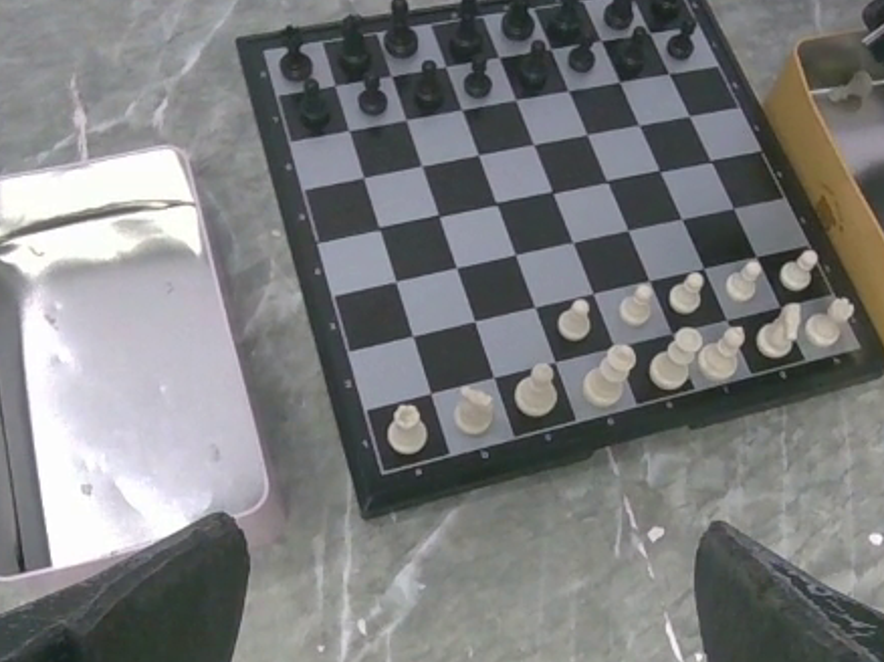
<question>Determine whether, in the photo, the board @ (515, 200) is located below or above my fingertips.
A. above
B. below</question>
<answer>A</answer>
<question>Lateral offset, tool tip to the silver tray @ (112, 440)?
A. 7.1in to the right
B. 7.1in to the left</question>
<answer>B</answer>
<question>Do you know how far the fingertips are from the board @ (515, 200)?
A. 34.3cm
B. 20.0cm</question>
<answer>A</answer>
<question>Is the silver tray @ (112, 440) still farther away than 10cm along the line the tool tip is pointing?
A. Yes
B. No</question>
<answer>A</answer>
